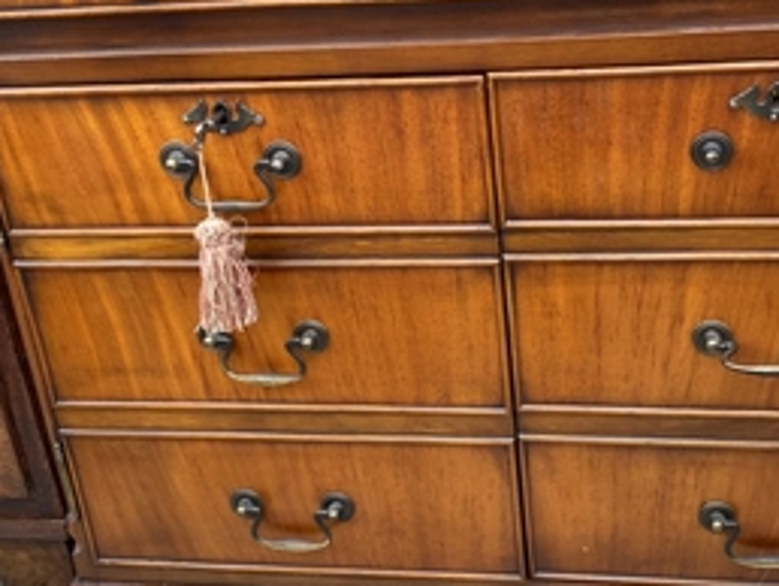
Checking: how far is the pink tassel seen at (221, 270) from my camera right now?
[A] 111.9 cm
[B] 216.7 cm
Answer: A
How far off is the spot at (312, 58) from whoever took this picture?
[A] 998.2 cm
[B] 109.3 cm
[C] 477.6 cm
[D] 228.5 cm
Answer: B
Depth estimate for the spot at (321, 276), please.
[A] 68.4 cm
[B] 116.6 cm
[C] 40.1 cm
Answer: B
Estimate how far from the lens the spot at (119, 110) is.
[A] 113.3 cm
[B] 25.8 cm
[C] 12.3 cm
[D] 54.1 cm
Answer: A
